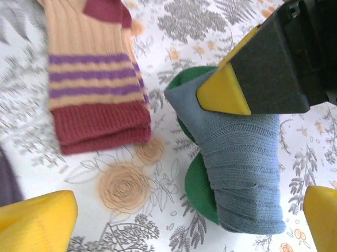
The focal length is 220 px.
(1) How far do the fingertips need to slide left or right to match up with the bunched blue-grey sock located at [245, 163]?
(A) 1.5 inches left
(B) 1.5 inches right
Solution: (B)
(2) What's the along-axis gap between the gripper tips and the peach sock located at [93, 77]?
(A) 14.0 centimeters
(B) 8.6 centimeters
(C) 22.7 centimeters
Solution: (A)
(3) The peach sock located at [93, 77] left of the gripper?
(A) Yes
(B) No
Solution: (A)
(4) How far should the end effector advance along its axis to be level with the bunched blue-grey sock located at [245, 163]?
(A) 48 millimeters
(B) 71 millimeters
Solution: (A)
